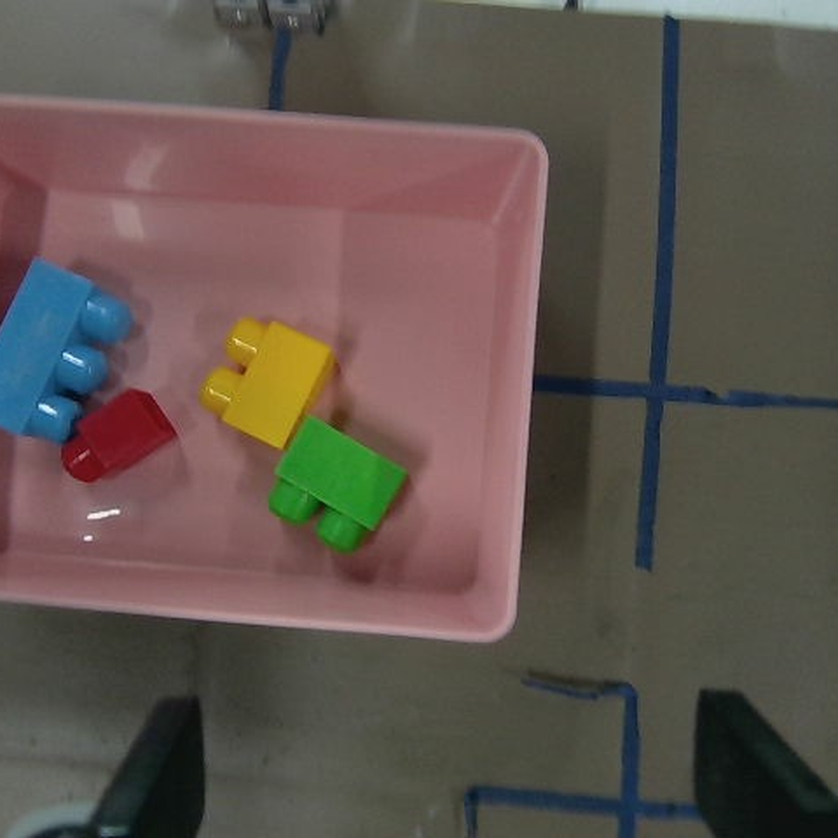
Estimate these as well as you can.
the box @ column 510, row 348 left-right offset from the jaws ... Right by 5.0 cm
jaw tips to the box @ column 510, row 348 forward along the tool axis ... 26.1 cm
